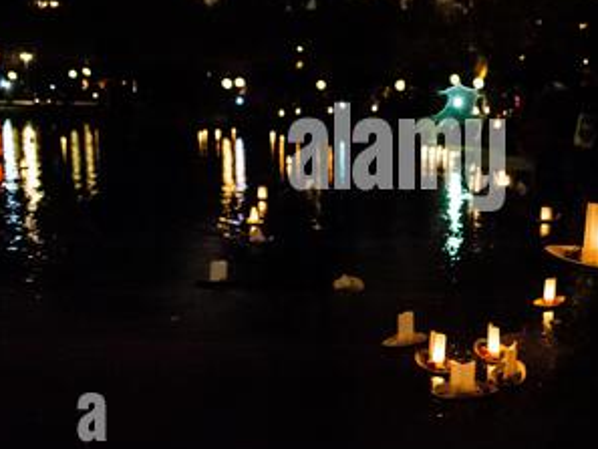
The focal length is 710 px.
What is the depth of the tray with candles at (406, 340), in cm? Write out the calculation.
Opposite edges: (382, 342), (426, 338)
Actual size ≈ 34.6 cm
Apparent size = sqrt((426 - 382)^2 + (342 - 338)^2) = 44 px
Depth = focal length * actual size / apparent size = 710 * 34.6 / 44 = 558.3 cm
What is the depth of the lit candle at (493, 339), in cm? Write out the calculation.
Opposite edges: (493, 323), (493, 358)
Actual size ≈ 24.9 cm
Apparent size = 358 - 323 = 35 px
Depth = focal length * actual size / apparent size = 710 * 24.9 / 35 = 505.1 cm
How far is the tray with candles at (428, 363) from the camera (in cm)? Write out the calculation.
Opposite edges: (413, 355), (448, 371)
Actual size ≈ 26.9 cm
Apparent size = sqrt((448 - 413)^2 + (371 - 355)^2) = 38 px
Depth = focal length * actual size / apparent size = 710 * 26.9 / 38 = 502.6 cm
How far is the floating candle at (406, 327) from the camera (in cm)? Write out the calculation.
Opposite edges: (405, 311), (406, 340)
Actual size ≈ 22.5 cm
Apparent size = sqrt((406 - 405)^2 + (340 - 311)^2) = 29 px
Depth = focal length * actual size / apparent size = 710 * 22.5 / 29 = 550.9 cm
